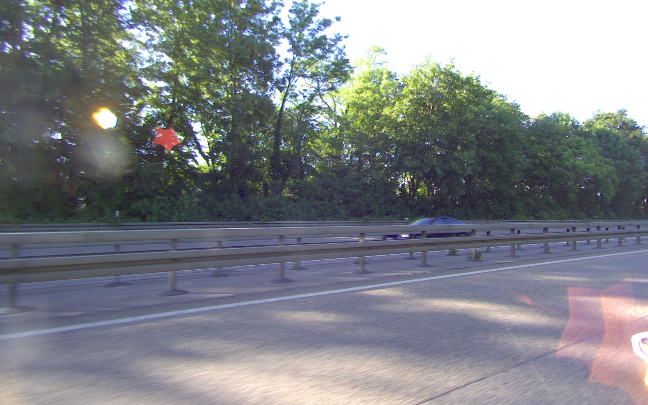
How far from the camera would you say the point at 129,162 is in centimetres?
1892

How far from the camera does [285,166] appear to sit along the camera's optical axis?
1105 inches

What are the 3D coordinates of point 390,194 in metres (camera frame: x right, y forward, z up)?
(5.59, 28.76, 0.87)

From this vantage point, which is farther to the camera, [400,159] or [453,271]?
[400,159]

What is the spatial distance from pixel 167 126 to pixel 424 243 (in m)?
23.5

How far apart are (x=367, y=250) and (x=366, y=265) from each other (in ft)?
4.64

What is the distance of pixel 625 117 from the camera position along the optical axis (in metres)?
47.6

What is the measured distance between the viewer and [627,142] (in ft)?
153

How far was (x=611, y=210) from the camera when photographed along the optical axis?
1741 inches

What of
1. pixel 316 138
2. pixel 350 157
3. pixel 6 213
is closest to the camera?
pixel 6 213

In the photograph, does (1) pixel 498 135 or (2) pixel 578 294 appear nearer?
(2) pixel 578 294

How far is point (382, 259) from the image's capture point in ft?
33.4

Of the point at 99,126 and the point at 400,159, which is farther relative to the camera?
the point at 400,159

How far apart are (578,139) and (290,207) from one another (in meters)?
36.8

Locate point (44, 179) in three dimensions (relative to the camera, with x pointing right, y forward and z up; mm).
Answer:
(-14891, 17529, 1305)

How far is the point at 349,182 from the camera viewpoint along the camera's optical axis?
1103 inches

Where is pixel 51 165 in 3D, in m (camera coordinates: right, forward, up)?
(-14.70, 17.74, 2.01)

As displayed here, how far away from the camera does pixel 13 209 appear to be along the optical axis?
17.1m

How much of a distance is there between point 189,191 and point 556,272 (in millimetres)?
22116

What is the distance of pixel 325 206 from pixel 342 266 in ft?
58.1

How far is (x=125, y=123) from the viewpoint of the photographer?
17.3 m

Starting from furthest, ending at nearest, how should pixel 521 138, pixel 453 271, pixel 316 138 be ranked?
pixel 521 138, pixel 316 138, pixel 453 271

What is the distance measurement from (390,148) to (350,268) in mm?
27063
